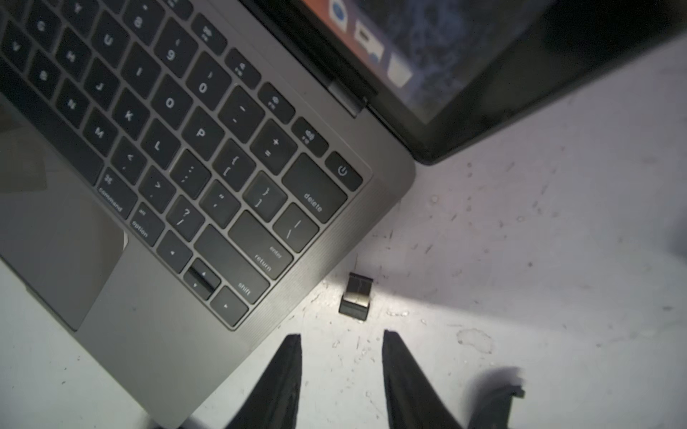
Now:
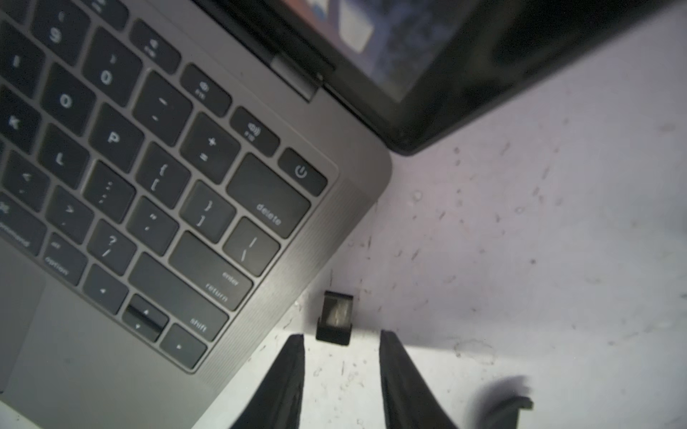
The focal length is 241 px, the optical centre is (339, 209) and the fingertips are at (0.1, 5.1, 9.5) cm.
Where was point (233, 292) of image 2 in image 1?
[276, 263]
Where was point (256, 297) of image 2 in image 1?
[294, 270]
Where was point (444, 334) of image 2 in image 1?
[449, 322]
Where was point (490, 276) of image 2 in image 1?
[492, 273]
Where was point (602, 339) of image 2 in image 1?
[590, 340]
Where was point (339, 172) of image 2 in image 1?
[372, 173]
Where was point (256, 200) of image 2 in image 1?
[304, 190]
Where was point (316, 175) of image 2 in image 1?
[354, 174]
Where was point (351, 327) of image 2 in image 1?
[369, 306]
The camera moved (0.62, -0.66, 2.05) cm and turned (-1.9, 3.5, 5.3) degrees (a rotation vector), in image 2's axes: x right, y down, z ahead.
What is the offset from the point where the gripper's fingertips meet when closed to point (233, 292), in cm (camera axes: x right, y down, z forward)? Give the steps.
In image 1: (276, 263)
Lens distortion: small
Corrected for the turn = (276, 263) rotated by (1.9, -3.5, -5.3) degrees = (266, 262)
Parallax in x = 266 - 233 = 33 px
Pixels from centre = 266 - 339 = -73 px
Depth = (focal length * move right - pixels from centre * move ahead) / parallax = (241 * 0.62 - (-73) * 2.05) / 33 = (149.42 - (-149.65)) / 33 = 299.07 / 33 = 9.1 cm
Right of the camera: about -4.0 cm
Down from the camera: about 2.9 cm
From the fingertips = (right, down, depth) - fingertips = (-4.0, 2.9, 9.1) - (0.1, 5.1, 9.5) = (-4.1, -2.2, -0.4) cm
Would closing now pinch that exact spot? no
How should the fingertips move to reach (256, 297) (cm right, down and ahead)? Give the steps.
In image 1: (294, 270)
Lens distortion: small
Corrected for the turn = (294, 270) rotated by (1.9, -3.5, -5.3) degrees = (285, 267)
Parallax in y = 267 - 297 = -30 px
Pixels from centre = 267 - 209 = 58 px
Depth = (focal length * move down - pixels from centre * move ahead) / parallax = (241 * (-0.66) - 58 * 2.05) / (-30) = (-159.06 - 118.9) / (-30) = -277.96 / (-30) = 9.3 cm
Right of the camera: about -3.2 cm
Down from the camera: about 3.2 cm
From the fingertips = (right, down, depth) - fingertips = (-3.2, 3.2, 9.3) - (0.1, 5.1, 9.5) = (-3.3, -1.9, -0.2) cm
Would closing now pinch that exact spot? maybe
